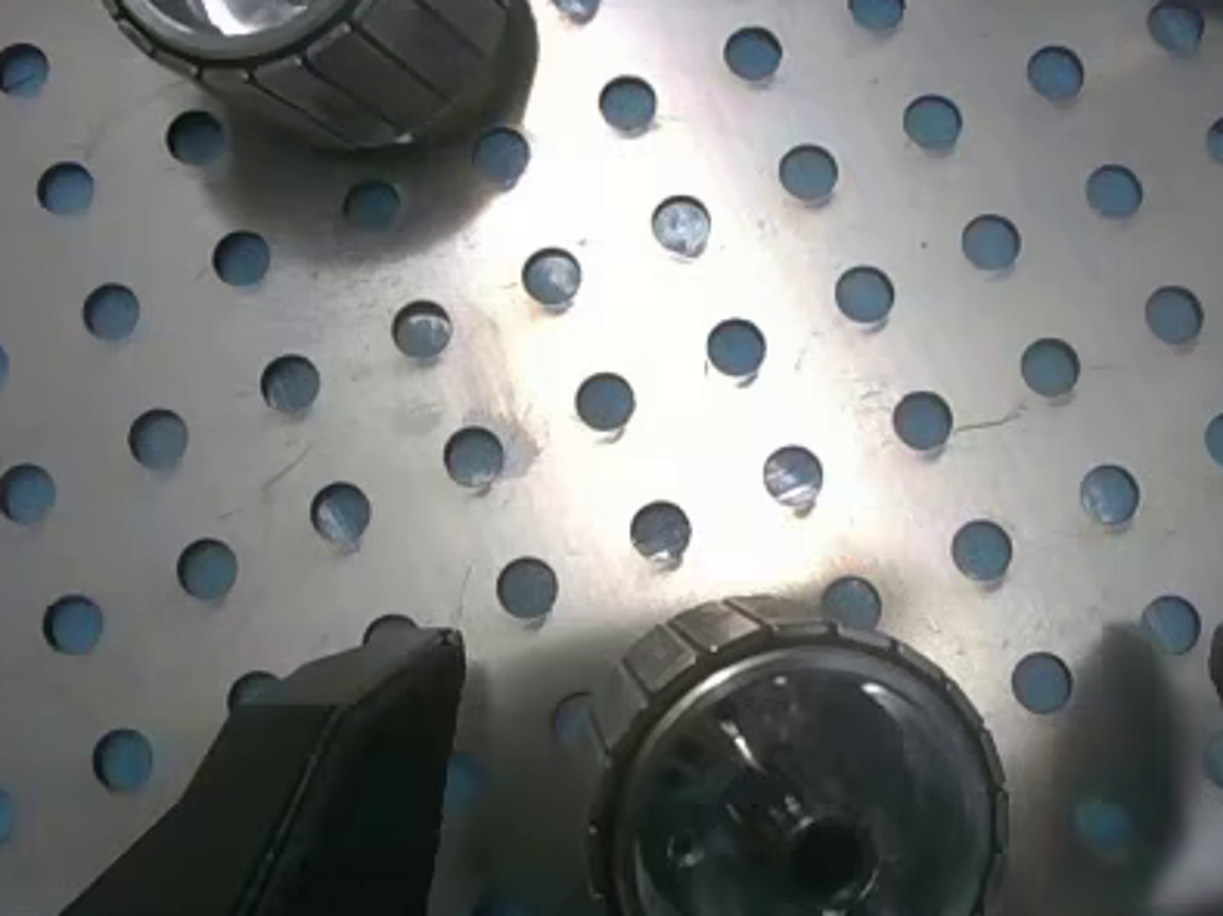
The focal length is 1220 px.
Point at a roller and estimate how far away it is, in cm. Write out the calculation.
Location: (799, 821)
Edges: (616, 768), (986, 895)
Span in pixels = √((986 - 616)² + (895 - 768)²) = 391 px
Real span ≈ 3.1 cm
Depth = focal length × real span / span in pixels = 1220 × 3.1 / 391 = 9.7 cm
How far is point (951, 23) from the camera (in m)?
0.126
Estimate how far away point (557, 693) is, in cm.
11.8
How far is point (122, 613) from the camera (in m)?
0.119
